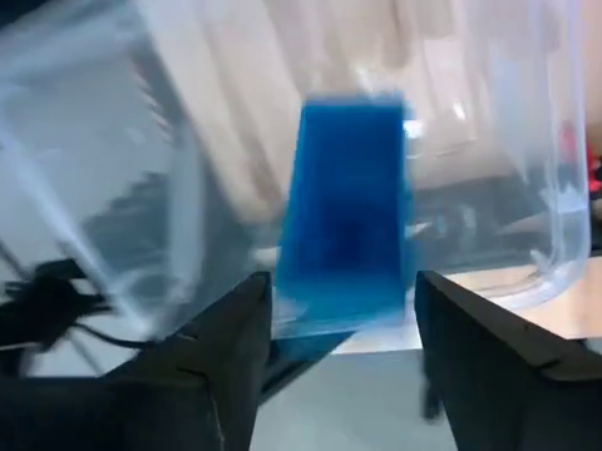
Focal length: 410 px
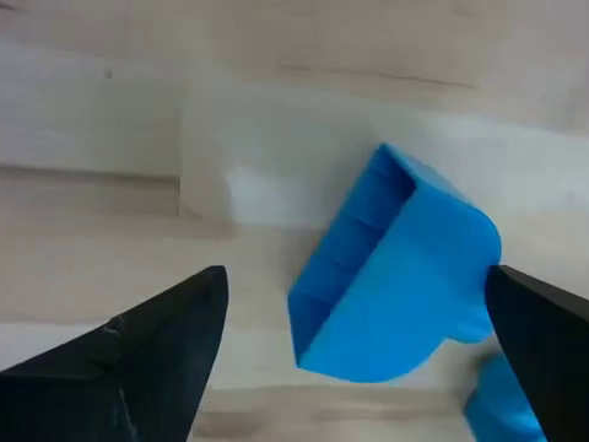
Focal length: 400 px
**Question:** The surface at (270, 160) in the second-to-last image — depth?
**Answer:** 0.345 metres

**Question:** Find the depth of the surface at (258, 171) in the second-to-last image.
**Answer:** 0.353 metres

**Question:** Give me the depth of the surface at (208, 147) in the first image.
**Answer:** 0.352 metres

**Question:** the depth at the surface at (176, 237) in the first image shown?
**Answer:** 0.337 metres

